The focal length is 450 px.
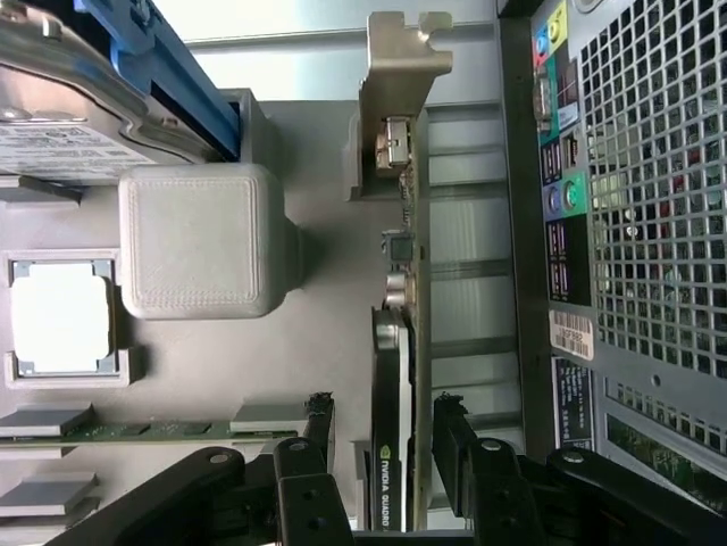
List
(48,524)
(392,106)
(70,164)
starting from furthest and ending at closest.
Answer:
(48,524), (70,164), (392,106)

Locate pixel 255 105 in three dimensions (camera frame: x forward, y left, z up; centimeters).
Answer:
(19.0, 4.6, 7.4)

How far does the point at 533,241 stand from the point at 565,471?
136mm

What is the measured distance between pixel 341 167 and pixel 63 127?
0.124 m

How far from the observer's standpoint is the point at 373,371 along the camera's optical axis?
15.5 cm

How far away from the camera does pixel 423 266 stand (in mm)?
147

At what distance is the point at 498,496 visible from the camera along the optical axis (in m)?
0.082

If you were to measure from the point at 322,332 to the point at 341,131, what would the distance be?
0.100 m

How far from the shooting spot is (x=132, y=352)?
0.705 feet

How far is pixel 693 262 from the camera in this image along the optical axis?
121 millimetres

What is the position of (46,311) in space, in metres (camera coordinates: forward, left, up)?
(0.204, 0.146, -0.015)

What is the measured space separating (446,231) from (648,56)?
0.113 meters

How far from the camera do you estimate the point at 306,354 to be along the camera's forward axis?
0.224m

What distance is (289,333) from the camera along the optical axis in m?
0.224

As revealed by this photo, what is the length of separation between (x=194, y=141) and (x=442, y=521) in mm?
218

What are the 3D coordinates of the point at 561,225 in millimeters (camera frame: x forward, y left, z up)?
(194, -87, 23)

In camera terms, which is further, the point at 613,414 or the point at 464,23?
the point at 464,23

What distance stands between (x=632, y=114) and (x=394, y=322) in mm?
104

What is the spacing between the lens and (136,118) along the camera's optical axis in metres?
0.119

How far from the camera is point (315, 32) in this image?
222mm

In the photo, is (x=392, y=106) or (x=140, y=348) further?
(x=140, y=348)

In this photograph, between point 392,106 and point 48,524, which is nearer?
point 392,106

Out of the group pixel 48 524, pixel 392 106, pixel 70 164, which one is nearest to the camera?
pixel 392 106
